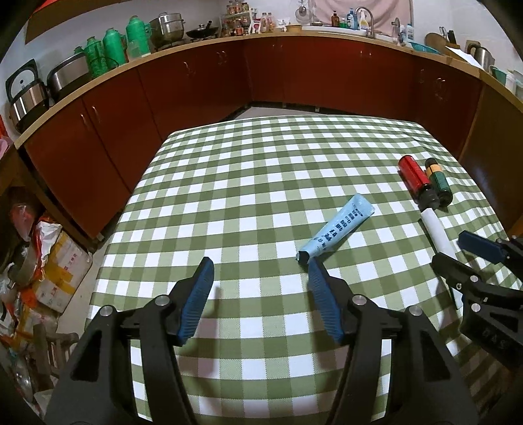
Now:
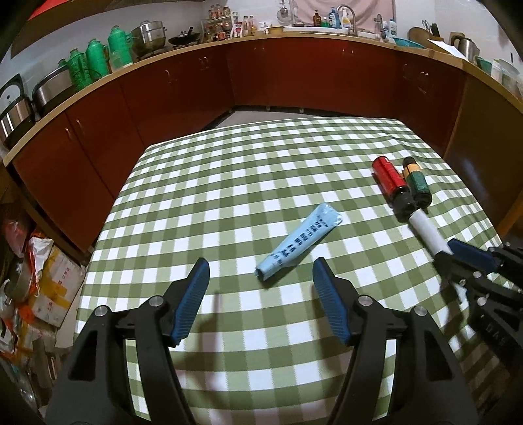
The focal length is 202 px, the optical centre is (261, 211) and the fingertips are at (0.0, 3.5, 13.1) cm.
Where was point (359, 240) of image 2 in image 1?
[390, 231]
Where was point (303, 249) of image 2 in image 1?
[343, 235]
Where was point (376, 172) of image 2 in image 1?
[402, 170]
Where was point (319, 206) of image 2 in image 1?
[354, 197]
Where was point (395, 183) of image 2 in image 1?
[421, 180]
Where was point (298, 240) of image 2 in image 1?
[338, 226]
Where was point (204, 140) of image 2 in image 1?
[233, 129]
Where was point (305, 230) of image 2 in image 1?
[344, 217]
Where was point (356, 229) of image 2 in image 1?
[386, 220]
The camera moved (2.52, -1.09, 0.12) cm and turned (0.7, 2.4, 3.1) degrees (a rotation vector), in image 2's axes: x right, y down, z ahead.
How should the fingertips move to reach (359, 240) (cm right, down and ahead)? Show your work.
In image 1: (390, 231)
Lens distortion: too large to triangulate
Estimated depth ≈ 15.2 cm
Right of the camera ≈ 8.1 cm
Down from the camera ≈ 2.4 cm
Offset = (right, down, depth) - fingertips = (8.1, 2.4, 15.2) - (0.0, 3.5, 13.1) = (8.1, -1.1, 2.1) cm
Between the fingers? no
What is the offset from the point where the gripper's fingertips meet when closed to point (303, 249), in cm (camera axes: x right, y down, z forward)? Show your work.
In image 1: (343, 235)
Lens distortion: too large to triangulate
Estimated depth ≈ 14.1 cm
Right of the camera = (x - centre x) × depth / focal length = (303 - 261) × 14.1 / 202 = 2.9 cm
Down from the camera = (y - centre y) × depth / focal length = (249 - 211) × 14.1 / 202 = 2.7 cm
Offset = (right, down, depth) - fingertips = (2.9, 2.7, 14.1) - (0.0, 3.5, 13.1) = (2.9, -0.8, 1.0) cm
Between the fingers? maybe
